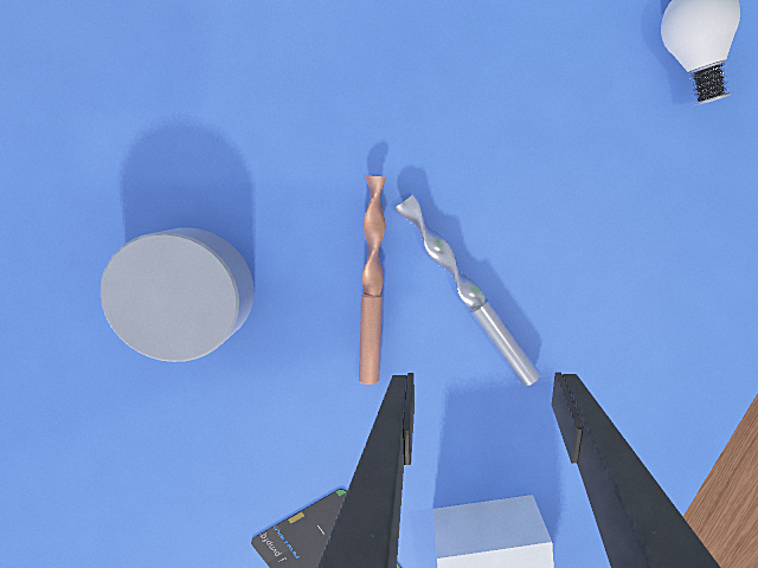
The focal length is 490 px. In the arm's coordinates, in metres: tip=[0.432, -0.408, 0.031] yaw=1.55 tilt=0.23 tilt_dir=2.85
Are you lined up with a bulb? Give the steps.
Bulb: pixel (701, 40)
Where the gripper would land: (441, 278)
Gap right in the picture ≈ 0.098 m
Gap up in the picture ≈ 0.097 m
Picture right, in the arm's axes = (cos(yaw), sin(yaw)) = (cos(1.55), sin(1.55)) = (0.021, 1.000)
Picture up, in the arm's axes = (-sin(yaw), cos(yaw)) = (-1.000, 0.021)
Move = gap right × picture right + gap up × picture up = 0.098 × (0.021, 1.000) + 0.097 × (-1.000, 0.021) = (-0.095, 0.100) m
Target = tip + move = (0.432, -0.408) + (-0.095, 0.100) = (0.337, -0.308) m
Distance to move = √((-0.095)² + 0.100²) = 0.138 m
Lined up (within 0.02 m)? 0.138 ≥ 0.02, so no
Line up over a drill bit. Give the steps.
Drill bit: pixel (471, 296)
Where the gripper would land: (441, 278)
Gap right in the picture ≈ 0.013 m
Gap up in the picture ≈ -0.007 m
Picture right, in the arm's axes = (cos(yaw), sin(yaw)) = (cos(1.55), sin(1.55)) = (0.021, 1.000)
Picture up, in the arm's axes = (-sin(yaw), cos(yaw)) = (-1.000, 0.021)
Move = gap right × picture right + gap up × picture up = 0.013 × (0.021, 1.000) + (-0.007) × (-1.000, 0.021) = (0.007, 0.013) m
Target = tip + move = (0.432, -0.408) + (0.007, 0.013) = (0.439, -0.395) m
Distance to move = √(0.007² + 0.013²) = 0.015 m
Already lined up (within 0.02 m)? 0.015 < 0.02, so yes
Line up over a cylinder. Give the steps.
Cylinder: pixel (177, 294)
Where the gripper would land: (441, 278)
Gap right in the picture ≈ -0.106 m
Gap up in the picture ≈ -0.001 m
Picture right, in the arm's axes = (cos(yaw), sin(yaw)) = (cos(1.55), sin(1.55)) = (0.021, 1.000)
Picture up, in the arm's axes = (-sin(yaw), cos(yaw)) = (-1.000, 0.021)
Move = gap right × picture right + gap up × picture up = -0.106 × (0.021, 1.000) + (-0.001) × (-1.000, 0.021) = (-0.001, -0.106) m
Target = tip + move = (0.432, -0.408) + (-0.001, -0.106) = (0.431, -0.514) m
Distance to move = √((-0.001)² + (-0.106)²) = 0.106 m
Already lined up (within 0.02 m)? 0.106 ≥ 0.02, so no
